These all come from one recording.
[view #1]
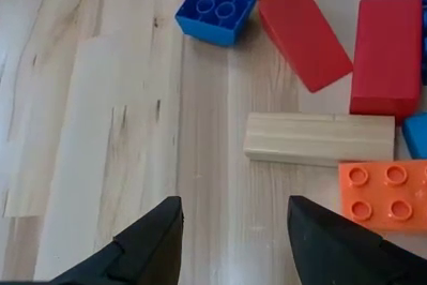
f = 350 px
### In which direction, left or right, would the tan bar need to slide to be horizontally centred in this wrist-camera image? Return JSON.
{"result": "left"}

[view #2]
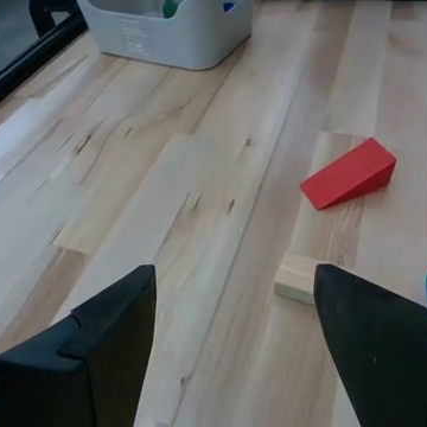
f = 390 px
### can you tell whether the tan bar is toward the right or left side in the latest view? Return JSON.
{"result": "right"}

